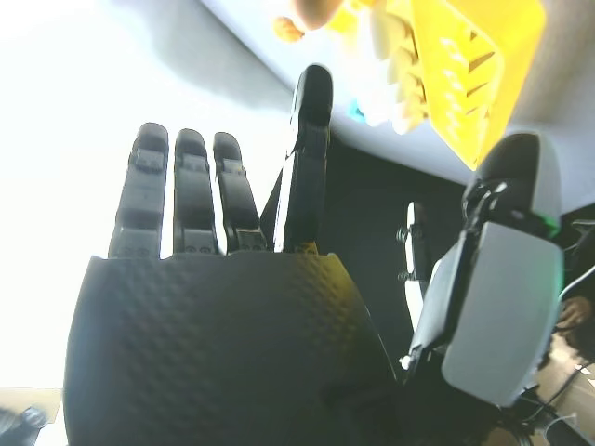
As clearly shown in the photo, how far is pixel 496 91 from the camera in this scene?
0.211 m

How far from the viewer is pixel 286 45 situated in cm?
40.9

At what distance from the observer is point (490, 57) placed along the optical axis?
214 mm

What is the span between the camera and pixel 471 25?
169 mm

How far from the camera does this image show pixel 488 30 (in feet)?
0.551

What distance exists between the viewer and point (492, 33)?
0.551 feet

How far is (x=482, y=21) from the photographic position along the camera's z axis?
0.551 feet

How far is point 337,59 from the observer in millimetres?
388
